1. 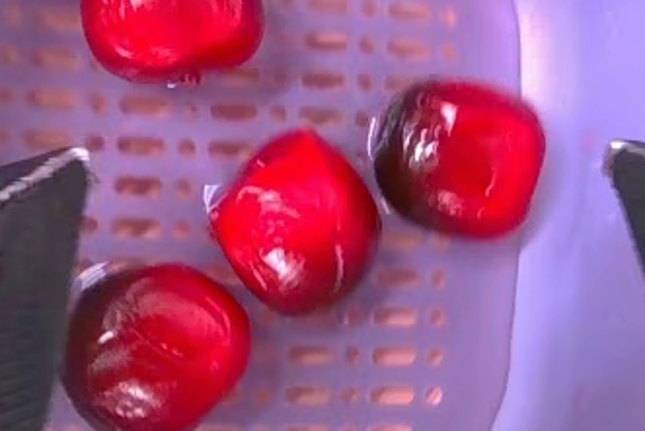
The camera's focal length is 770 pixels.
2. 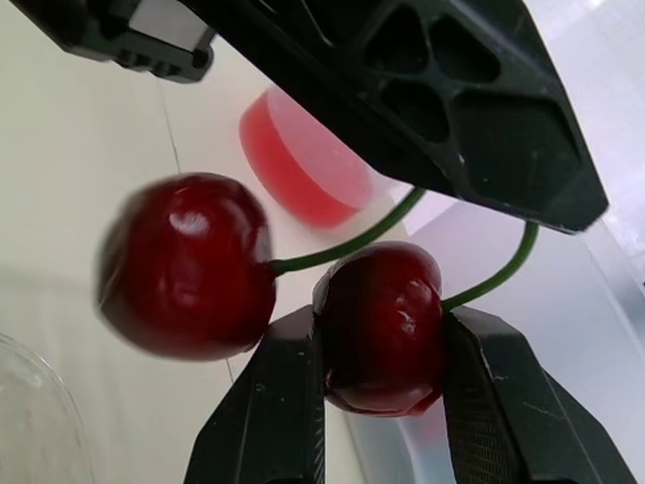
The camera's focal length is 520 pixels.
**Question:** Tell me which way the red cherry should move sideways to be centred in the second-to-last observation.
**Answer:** Right.

